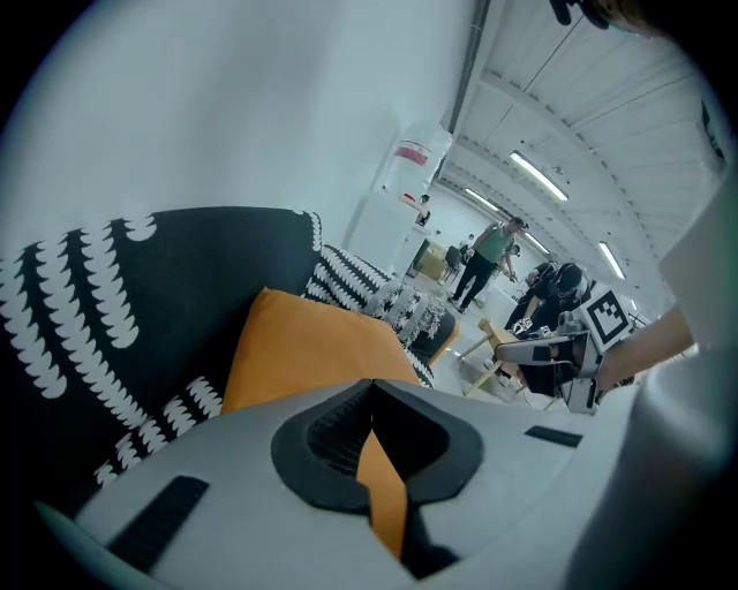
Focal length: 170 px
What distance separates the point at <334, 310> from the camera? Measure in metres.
0.410 metres
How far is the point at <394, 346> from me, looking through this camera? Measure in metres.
0.402 metres
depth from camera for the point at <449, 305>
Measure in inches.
99.5 inches
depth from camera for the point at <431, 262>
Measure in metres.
3.283 metres
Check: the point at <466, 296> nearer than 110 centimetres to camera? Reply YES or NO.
NO
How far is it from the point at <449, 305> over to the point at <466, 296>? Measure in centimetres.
42.9 centimetres
